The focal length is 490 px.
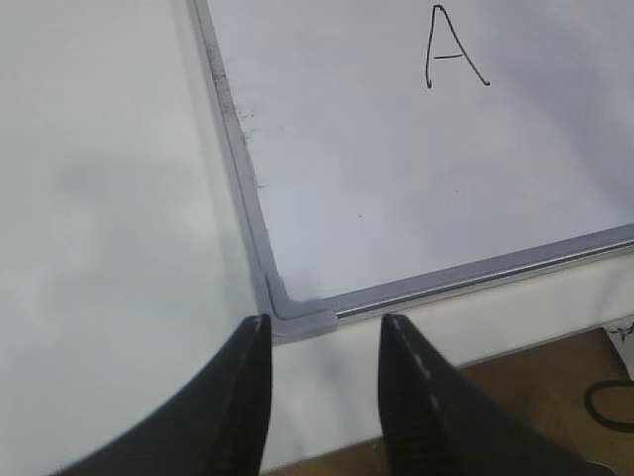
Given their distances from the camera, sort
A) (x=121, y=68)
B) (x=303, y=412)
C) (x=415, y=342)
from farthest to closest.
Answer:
(x=121, y=68)
(x=303, y=412)
(x=415, y=342)

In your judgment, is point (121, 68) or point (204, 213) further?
point (121, 68)

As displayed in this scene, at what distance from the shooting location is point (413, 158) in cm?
37.2

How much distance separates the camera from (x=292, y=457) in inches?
10.96

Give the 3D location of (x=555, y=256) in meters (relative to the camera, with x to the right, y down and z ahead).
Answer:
(0.162, 0.024, 0.335)

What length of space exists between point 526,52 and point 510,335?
26.0 centimetres

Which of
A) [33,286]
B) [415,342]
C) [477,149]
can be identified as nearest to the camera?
[415,342]

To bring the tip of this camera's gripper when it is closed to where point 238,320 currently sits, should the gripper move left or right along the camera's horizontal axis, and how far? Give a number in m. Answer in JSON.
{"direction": "left", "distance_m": 0.053}

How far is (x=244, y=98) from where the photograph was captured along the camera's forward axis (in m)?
0.397

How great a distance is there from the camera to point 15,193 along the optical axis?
35.2 centimetres

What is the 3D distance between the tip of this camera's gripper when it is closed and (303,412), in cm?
18.7

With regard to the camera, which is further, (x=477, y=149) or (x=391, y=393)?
(x=477, y=149)

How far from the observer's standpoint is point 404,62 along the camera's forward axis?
42.4 cm

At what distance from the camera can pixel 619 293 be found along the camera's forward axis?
0.335 metres

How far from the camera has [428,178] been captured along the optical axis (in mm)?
364

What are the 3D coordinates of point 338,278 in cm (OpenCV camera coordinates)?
(1.4, 3.7, 32.1)

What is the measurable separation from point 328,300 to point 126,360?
0.419 ft

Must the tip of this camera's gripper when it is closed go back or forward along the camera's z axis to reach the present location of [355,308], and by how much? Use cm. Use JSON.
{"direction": "forward", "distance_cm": 18.8}

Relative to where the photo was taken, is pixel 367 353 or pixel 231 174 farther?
pixel 231 174

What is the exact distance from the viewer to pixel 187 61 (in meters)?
0.424

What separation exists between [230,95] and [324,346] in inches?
8.55

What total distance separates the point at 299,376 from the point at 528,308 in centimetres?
15.7

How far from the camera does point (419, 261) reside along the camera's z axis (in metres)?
0.329

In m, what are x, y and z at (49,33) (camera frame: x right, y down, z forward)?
(-0.238, -0.167, 0.436)

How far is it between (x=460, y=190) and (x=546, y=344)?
0.118 metres

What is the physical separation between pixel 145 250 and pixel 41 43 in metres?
0.235

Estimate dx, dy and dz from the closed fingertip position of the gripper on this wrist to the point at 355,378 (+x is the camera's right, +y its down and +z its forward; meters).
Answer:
(0.021, 0.061, 0.181)
